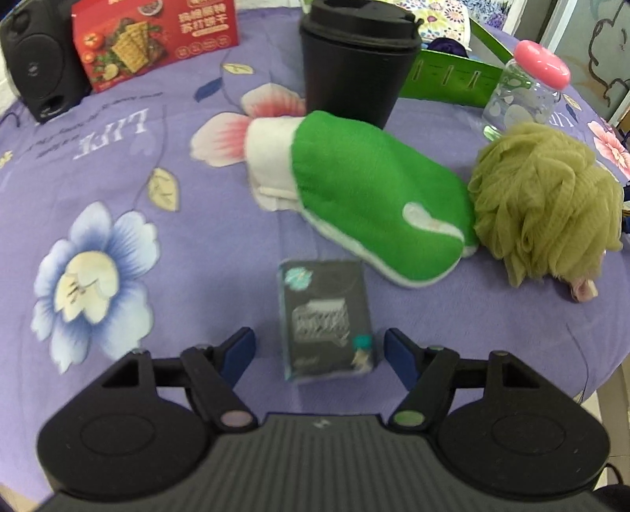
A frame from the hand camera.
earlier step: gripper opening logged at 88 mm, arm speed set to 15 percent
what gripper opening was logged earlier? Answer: 88 mm
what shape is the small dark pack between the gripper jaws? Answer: It's a rectangular pack.
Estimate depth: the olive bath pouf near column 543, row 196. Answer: around 128 millimeters
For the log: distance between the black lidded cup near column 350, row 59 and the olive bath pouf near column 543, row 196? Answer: around 139 millimeters
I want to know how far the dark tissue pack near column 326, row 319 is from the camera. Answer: around 144 millimeters
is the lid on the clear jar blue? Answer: No, the clear jar's lid is pink.
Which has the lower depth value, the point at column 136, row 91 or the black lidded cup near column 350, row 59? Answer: the black lidded cup near column 350, row 59
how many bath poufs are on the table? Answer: There is one bath pouf.
